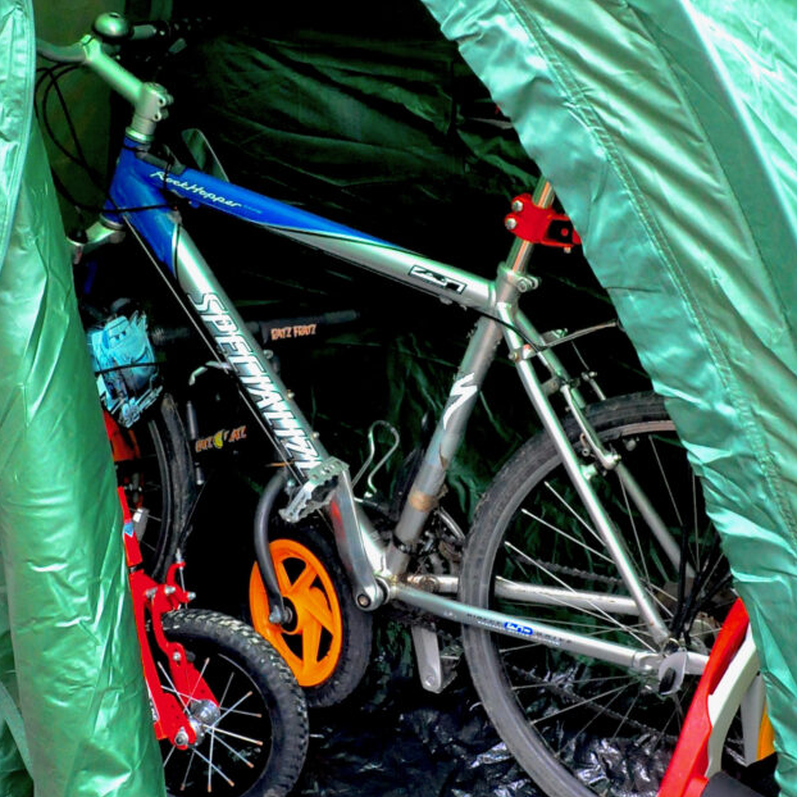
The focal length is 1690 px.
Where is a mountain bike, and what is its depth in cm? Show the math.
Location: (540, 537)
Endpoints: (41, 51), (678, 728)
Apparent span = sqrt((678 - 41)^2 + (728 - 51)^2) = 930 px
Actual span: about 108.9 cm
Distance = focal length * actual span / apparent span = 1690 * 108.9 / 930 = 197.9 cm
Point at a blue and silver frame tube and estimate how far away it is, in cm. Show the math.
Location: (247, 365)
Endpoints: (121, 154), (383, 601)
Apparent span = sqrt((383 - 121)^2 + (601 - 154)^2) = 518 px
Actual span: about 60.2 cm
Distance = focal length * actual span / apparent span = 1690 * 60.2 / 518 = 196.4 cm
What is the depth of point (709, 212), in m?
1.257
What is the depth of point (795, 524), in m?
1.275
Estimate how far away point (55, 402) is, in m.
1.499
